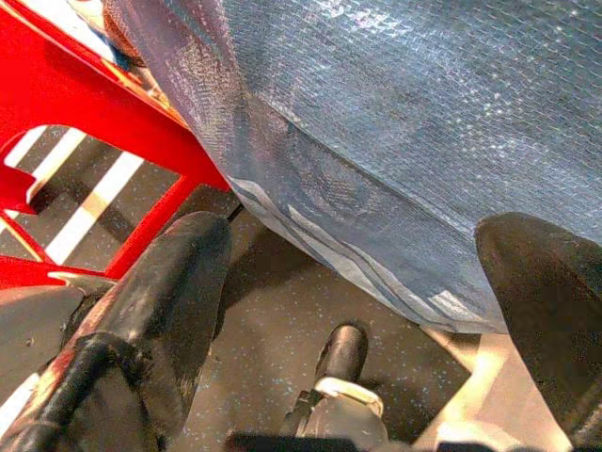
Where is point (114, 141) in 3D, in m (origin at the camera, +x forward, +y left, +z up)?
(0.422, 0.208, 0.088)

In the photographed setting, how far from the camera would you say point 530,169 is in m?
0.128

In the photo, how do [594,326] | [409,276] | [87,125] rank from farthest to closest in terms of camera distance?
[87,125], [409,276], [594,326]

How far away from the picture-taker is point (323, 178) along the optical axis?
0.726 ft

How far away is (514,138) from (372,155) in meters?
0.061

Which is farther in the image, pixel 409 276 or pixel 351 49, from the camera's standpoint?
pixel 409 276

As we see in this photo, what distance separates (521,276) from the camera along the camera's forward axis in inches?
3.30

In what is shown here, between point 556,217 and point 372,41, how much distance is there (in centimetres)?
9.2

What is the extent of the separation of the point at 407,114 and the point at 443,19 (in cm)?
3.8

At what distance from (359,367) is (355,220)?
0.446 m

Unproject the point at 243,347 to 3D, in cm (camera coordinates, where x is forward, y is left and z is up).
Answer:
(66.0, 10.0, -21.9)

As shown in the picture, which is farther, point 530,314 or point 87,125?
point 87,125

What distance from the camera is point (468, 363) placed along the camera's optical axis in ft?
1.989

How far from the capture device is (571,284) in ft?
0.225

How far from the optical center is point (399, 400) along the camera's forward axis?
0.616 meters

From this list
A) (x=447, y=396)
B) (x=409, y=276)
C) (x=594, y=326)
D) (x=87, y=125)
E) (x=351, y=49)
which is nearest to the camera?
(x=594, y=326)

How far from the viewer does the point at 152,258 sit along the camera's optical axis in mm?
71

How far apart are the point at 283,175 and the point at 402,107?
0.135 metres

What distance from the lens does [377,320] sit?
0.634 metres

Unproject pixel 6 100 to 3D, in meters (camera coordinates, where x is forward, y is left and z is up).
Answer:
(0.311, 0.241, 0.099)

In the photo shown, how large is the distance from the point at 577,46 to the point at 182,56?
21.4cm

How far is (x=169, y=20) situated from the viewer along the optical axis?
216mm

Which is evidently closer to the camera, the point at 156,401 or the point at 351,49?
the point at 156,401
